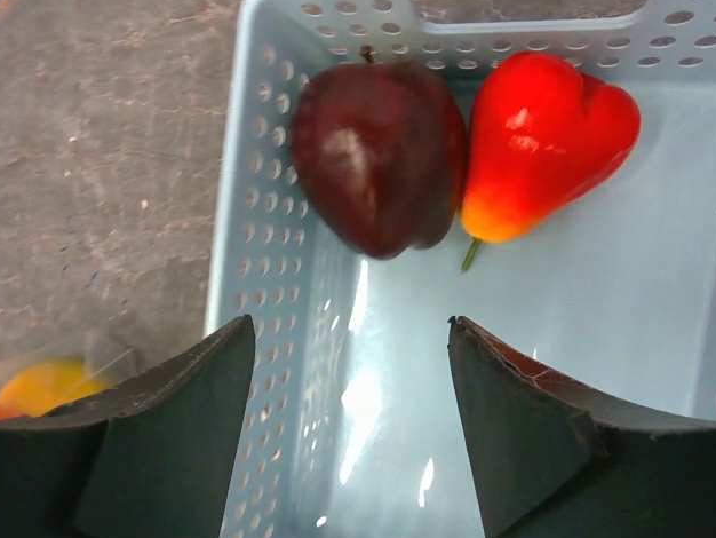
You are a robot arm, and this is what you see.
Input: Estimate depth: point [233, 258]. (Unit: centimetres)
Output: 18.2 cm
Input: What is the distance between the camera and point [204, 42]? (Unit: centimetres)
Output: 27.5 cm
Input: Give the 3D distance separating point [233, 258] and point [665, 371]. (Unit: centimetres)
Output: 19.8 cm
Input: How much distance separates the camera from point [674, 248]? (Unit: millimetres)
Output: 200 mm
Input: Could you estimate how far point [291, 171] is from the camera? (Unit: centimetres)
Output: 21.2 cm
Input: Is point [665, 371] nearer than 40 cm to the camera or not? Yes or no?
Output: yes
